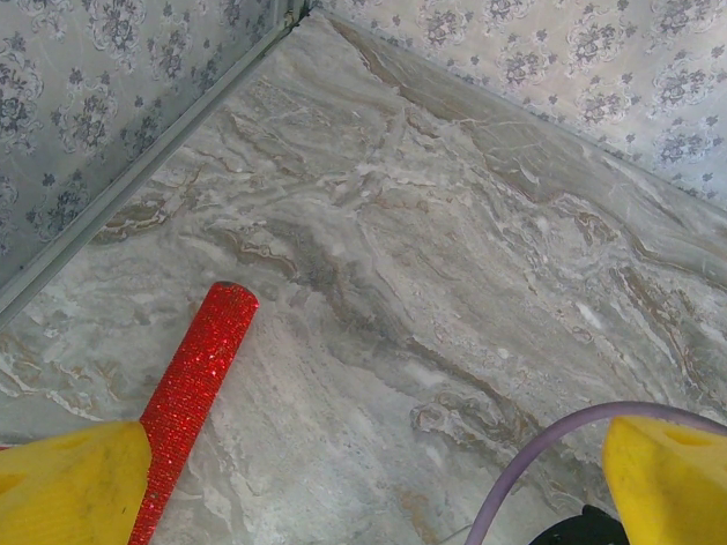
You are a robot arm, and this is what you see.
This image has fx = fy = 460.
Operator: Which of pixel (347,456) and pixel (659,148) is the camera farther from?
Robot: pixel (659,148)
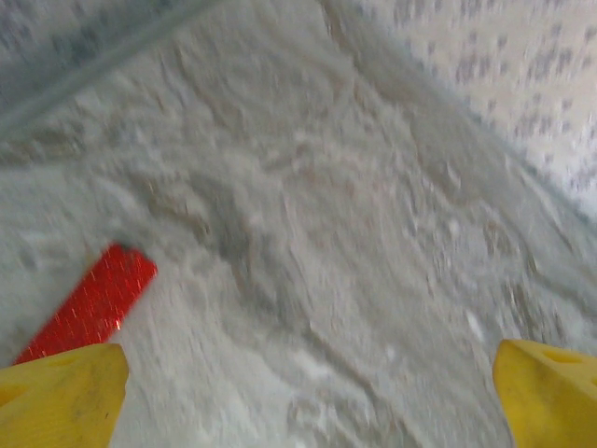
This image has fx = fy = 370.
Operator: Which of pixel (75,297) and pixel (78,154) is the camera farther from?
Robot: pixel (78,154)
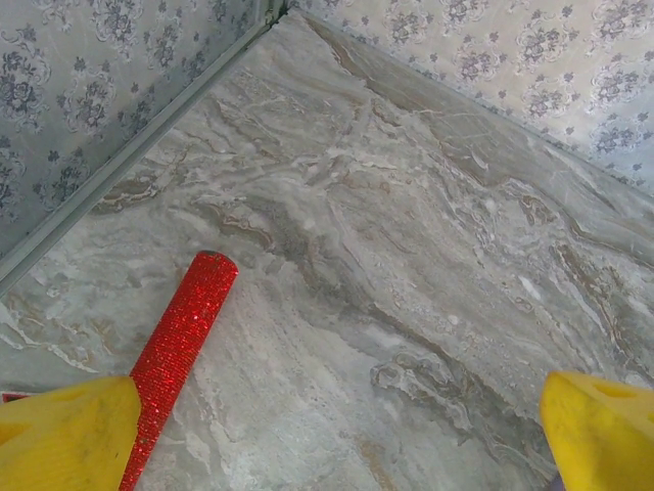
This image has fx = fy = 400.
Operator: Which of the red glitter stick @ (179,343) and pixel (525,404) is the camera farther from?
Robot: pixel (525,404)
